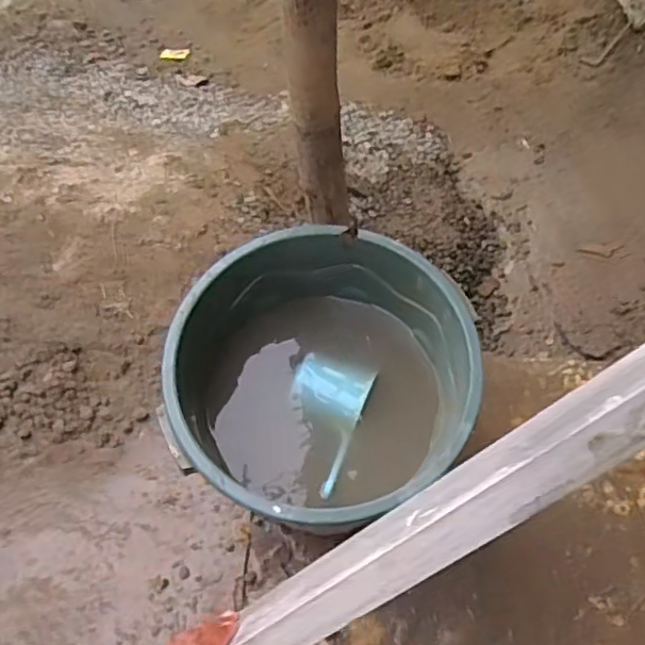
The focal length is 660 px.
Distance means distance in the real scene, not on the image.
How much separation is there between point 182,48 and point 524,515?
8.025 ft

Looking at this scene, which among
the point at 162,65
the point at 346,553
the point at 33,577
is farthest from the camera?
the point at 162,65

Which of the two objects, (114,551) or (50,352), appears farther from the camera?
(50,352)

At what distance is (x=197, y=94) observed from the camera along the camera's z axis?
218.6 cm

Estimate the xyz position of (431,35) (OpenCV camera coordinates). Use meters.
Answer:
(0.376, -0.989, 2.289)

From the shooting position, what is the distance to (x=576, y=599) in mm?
1285

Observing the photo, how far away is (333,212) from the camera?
1361 millimetres

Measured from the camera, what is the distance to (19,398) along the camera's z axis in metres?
1.489

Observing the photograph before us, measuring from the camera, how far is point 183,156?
5.688ft

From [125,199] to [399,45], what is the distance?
1.185 meters

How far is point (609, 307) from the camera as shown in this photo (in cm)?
179.3

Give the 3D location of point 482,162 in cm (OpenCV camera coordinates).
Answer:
(49.4, -49.4, 204.8)

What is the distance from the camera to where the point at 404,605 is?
1.277 meters

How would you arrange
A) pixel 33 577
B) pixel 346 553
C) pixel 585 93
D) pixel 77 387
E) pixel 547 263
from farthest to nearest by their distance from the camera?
pixel 585 93 > pixel 547 263 > pixel 77 387 > pixel 33 577 > pixel 346 553

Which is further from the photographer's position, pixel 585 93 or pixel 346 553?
pixel 585 93

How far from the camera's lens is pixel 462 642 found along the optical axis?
4.103 ft

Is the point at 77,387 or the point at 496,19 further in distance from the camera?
the point at 496,19

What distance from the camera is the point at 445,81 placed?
209.2 centimetres

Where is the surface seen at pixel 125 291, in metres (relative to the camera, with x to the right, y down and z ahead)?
(-0.459, -0.073, 1.542)

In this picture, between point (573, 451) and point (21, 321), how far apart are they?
1.442 metres

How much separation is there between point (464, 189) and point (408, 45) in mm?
625

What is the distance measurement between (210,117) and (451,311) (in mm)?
1280

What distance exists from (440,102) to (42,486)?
158.5 cm
